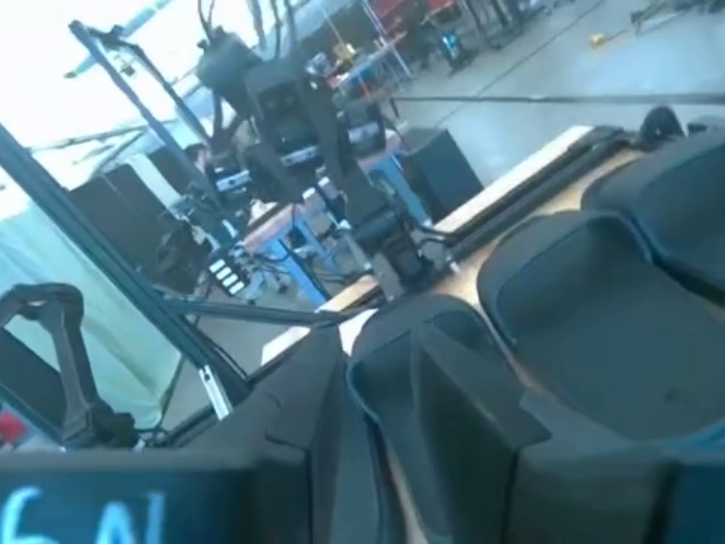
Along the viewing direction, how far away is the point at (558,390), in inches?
Roughly 9.7 inches.

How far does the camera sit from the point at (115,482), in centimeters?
Roughly 3.7 centimeters.

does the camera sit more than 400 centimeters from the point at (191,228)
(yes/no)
No.

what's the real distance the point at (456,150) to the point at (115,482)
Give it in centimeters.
Roughly 290.0 centimeters.

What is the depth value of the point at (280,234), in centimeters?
Roughly 228.9 centimeters.

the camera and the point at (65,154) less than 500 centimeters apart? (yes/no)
Yes.

